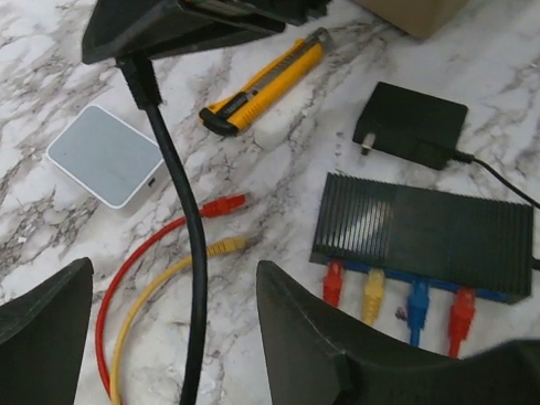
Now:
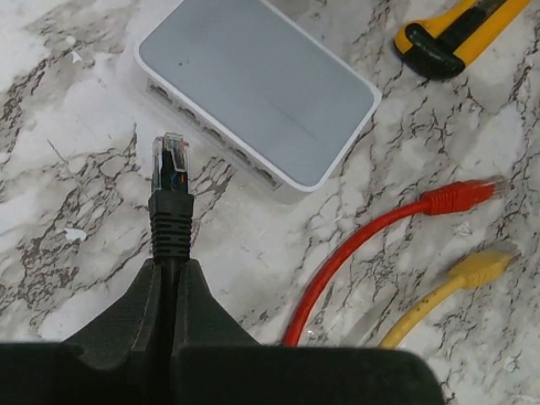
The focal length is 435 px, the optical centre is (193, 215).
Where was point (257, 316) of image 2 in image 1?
[99, 276]
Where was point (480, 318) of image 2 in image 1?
[236, 277]
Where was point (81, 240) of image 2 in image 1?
[24, 242]
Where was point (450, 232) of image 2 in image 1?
[224, 227]
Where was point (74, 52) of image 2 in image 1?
[33, 154]
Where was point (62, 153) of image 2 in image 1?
[21, 203]
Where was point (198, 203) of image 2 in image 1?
[79, 221]
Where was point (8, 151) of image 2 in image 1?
[0, 204]
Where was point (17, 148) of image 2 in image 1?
[3, 202]
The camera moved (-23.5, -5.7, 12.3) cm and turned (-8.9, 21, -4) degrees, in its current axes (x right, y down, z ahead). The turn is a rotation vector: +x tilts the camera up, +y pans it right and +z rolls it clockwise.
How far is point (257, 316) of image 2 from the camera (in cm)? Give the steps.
Match in image 1: (99, 276)
Lens distortion: small
With the camera's turn undone = (99, 276) rotated by (8.9, -21, 4) degrees = (-92, 198)
Disparity in x = -92 - 257 = -349 px
Pixels from centre = -92 - 193 = -285 px
Depth = (focal length × move right - pixels from centre × move ahead) / disparity = (435 × (-23.5) - (-285) × 12.3) / (-349) = (-10222.5 - (-3505.5)) / (-349) = -6717 / (-349) = 19.2 cm
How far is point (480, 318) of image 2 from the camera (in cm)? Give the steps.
Match in image 1: (236, 277)
Lens distortion: small
With the camera's turn undone = (236, 277) rotated by (8.9, -21, 4) degrees = (72, 206)
Disparity in x = 72 - 480 = -408 px
Pixels from centre = 72 - 193 = -121 px
Depth = (focal length × move right - pixels from centre × move ahead) / disparity = (435 × (-23.5) - (-121) × 12.3) / (-408) = (-10222.5 - (-1488.3)) / (-408) = -8734.2 / (-408) = 21.4 cm
